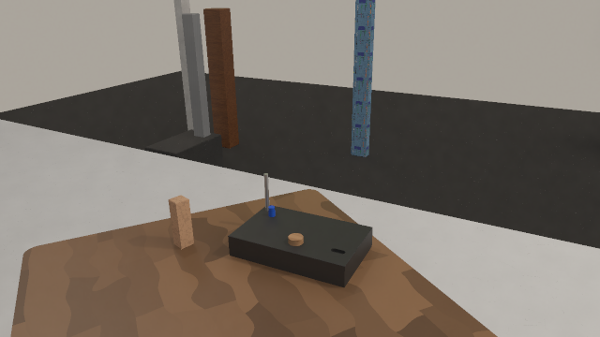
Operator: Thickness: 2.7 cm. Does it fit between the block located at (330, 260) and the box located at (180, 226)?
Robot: yep
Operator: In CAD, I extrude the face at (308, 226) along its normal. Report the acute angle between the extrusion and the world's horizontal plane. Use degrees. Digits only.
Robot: 90
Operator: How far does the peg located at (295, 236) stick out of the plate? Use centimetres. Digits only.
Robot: 0.7
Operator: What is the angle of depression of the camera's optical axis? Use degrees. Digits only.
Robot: 22
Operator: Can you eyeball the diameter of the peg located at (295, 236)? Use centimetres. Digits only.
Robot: 1.8
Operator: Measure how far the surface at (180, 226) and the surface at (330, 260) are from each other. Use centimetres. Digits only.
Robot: 19.5
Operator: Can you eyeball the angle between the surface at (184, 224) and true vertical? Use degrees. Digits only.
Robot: 0
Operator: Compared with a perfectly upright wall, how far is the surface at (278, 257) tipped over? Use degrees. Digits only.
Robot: 0
